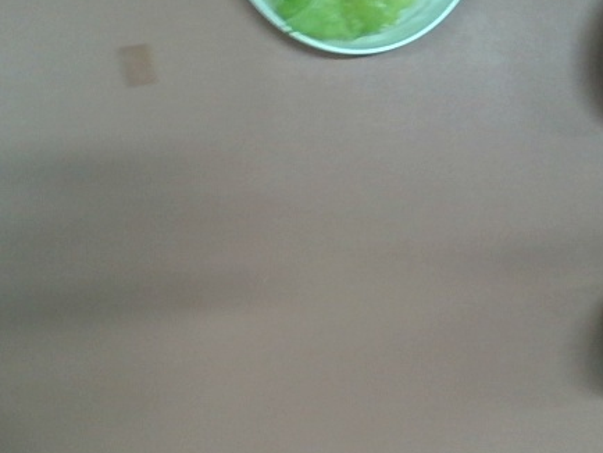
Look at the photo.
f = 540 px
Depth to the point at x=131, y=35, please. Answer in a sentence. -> I'd say 43.4 cm.
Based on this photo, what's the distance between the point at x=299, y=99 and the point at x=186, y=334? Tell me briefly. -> 23.0 cm or so.
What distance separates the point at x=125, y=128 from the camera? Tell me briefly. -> Approximately 44.9 cm.
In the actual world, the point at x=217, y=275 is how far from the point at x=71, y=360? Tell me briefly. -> About 15.3 cm.
